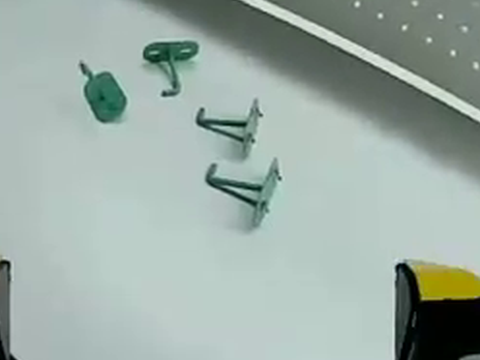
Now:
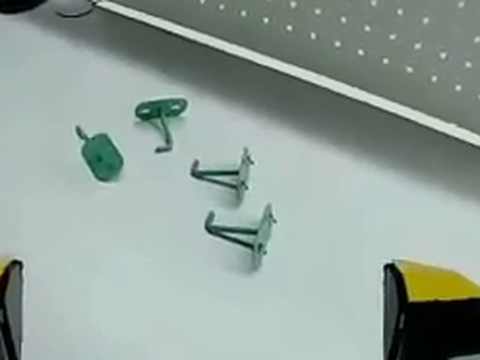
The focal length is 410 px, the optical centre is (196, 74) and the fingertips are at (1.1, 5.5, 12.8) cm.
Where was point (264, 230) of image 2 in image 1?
[269, 187]
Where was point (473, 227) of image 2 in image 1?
[478, 210]
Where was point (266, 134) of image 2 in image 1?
[276, 87]
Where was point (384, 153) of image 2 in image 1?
[395, 122]
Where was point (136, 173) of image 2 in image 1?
[139, 116]
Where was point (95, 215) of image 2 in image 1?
[95, 158]
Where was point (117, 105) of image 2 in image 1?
[124, 44]
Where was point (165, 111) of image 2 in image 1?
[174, 54]
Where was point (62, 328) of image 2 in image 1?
[58, 279]
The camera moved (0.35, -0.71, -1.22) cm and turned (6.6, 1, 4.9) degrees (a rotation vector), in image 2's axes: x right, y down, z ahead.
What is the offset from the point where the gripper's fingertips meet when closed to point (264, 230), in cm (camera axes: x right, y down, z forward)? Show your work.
Match in image 1: (269, 187)
Lens distortion: too large to triangulate
Estimated depth ≈ 23.8 cm
Right of the camera ≈ 4.2 cm
Down from the camera ≈ 9.7 cm
From the fingertips = (right, down, depth) - fingertips = (4.2, 9.7, 23.8) - (1.1, 5.5, 12.8) = (3.1, 4.2, 11.0) cm
Would the fingertips close on that exact spot? no
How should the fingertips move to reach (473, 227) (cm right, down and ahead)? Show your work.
Match in image 1: (478, 210)
Lens distortion: too large to triangulate
Estimated depth ≈ 24.8 cm
Right of the camera ≈ 21.5 cm
Down from the camera ≈ 11.9 cm
From the fingertips = (right, down, depth) - fingertips = (21.5, 11.9, 24.8) - (1.1, 5.5, 12.8) = (20.4, 6.4, 12.0) cm
Would the fingertips close on that exact spot? no
